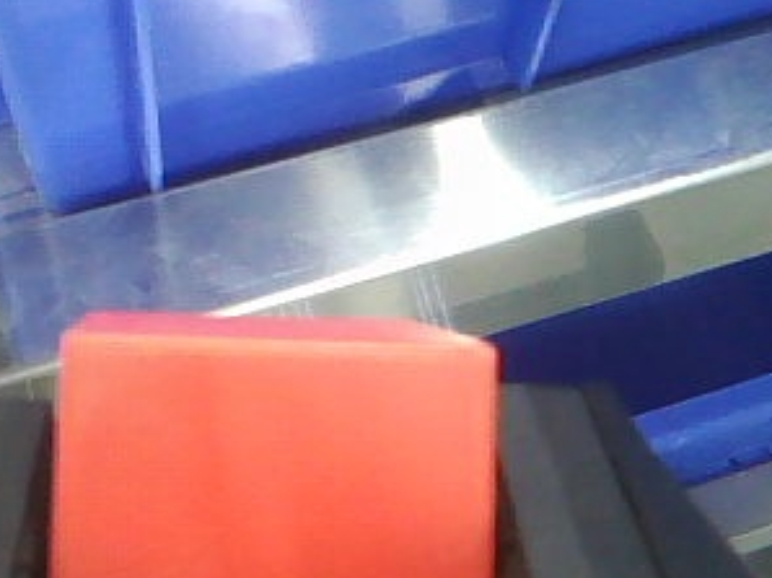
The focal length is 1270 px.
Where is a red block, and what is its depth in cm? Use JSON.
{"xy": [273, 517], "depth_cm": 9.6}
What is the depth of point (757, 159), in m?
0.314
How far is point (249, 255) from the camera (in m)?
0.298
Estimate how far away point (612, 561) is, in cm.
8.8
